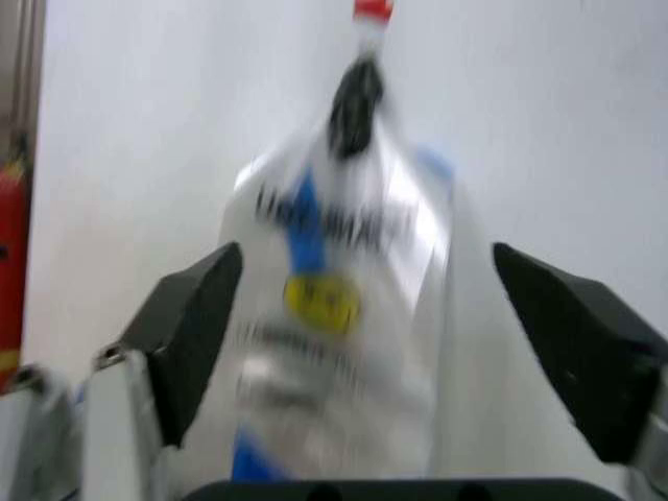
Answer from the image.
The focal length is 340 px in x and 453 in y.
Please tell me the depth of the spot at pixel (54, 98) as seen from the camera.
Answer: Roughly 76 cm.
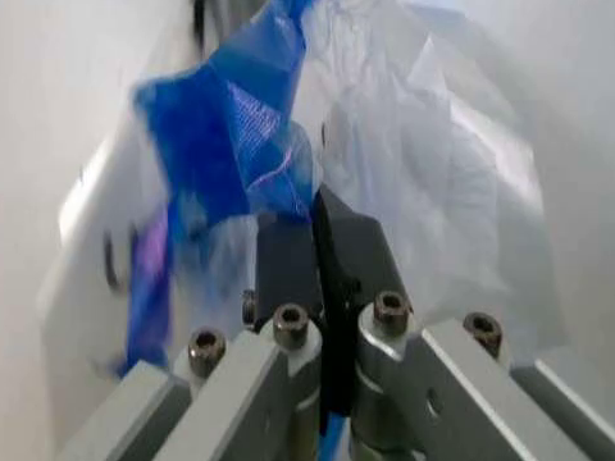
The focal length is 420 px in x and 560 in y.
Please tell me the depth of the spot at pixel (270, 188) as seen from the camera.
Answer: Roughly 12 cm.
